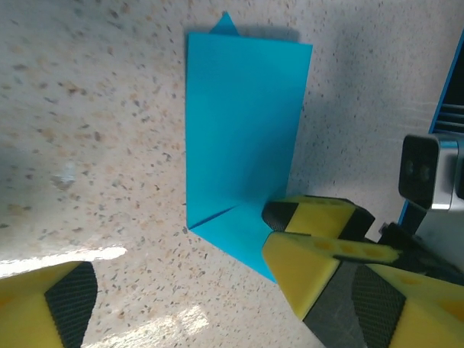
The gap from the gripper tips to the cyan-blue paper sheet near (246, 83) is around 0.11 m.
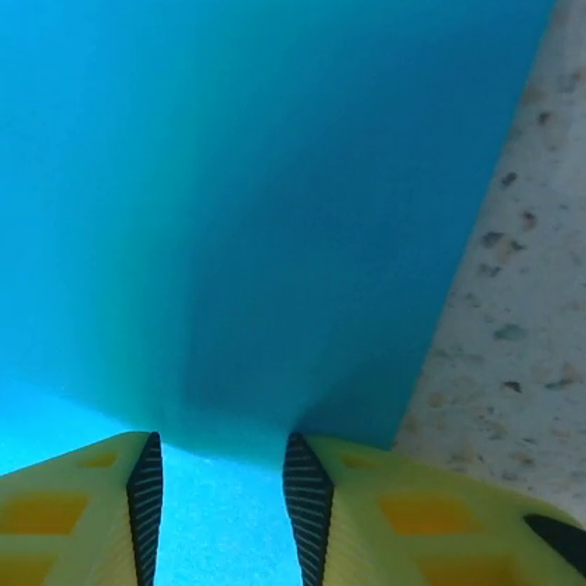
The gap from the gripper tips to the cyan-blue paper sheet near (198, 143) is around 0.05 m.
